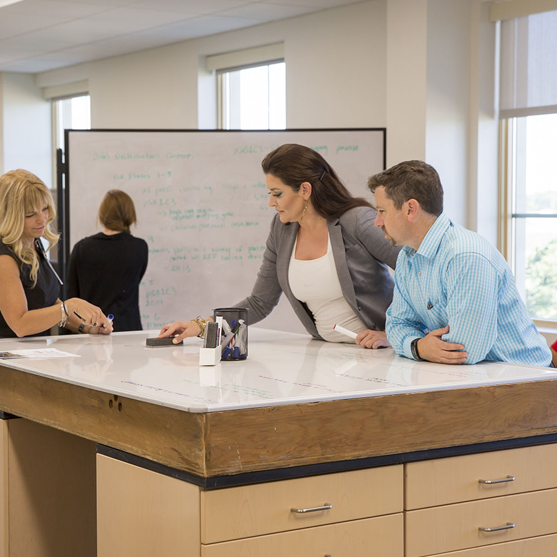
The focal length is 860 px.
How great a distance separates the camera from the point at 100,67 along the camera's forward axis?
7.54 metres

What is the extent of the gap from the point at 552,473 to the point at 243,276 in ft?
10.1

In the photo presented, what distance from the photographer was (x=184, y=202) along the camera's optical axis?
16.0ft

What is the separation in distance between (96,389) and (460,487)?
33.0 inches

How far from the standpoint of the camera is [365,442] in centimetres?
177

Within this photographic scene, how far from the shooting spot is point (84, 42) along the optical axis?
673 centimetres

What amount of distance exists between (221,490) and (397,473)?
0.41 metres

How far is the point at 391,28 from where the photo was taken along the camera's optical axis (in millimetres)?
4918

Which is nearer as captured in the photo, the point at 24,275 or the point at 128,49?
the point at 24,275

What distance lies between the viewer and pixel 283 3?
5398mm

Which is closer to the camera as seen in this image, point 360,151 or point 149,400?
point 149,400

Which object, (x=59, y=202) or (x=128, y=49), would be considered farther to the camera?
(x=128, y=49)

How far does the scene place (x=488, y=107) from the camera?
4971 mm

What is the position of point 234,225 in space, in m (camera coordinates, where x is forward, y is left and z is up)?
(4.93, 0.25, 0.30)

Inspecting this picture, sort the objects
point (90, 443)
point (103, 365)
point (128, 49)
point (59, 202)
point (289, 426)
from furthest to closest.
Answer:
point (128, 49)
point (59, 202)
point (90, 443)
point (103, 365)
point (289, 426)

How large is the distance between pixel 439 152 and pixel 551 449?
9.91 ft

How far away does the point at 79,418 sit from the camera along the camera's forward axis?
6.57 ft

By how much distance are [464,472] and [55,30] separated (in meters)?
5.33

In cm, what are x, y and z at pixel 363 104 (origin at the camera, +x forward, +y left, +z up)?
(547, -54, 110)

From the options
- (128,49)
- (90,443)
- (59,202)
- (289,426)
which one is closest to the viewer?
(289,426)

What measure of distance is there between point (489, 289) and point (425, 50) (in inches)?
116

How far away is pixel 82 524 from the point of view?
2.57 metres

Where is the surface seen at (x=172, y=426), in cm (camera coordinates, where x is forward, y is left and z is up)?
(167, 21, -29)
